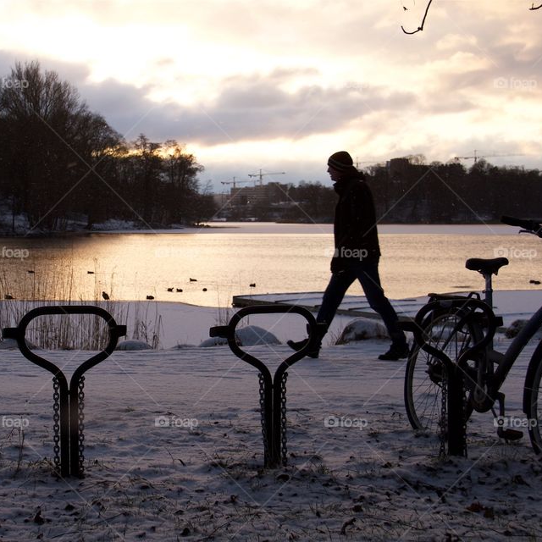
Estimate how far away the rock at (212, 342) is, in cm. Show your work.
Opposite edges: (198, 345), (226, 342)
Real size ≈ 35.9 cm
Apparent size = √((226 - 198)² + (345 - 342)²) = 28 px
Focal length ≈ 770 px
Distance = focal length · real size / apparent size = 770 · 35.9 / 28 = 987.2 cm
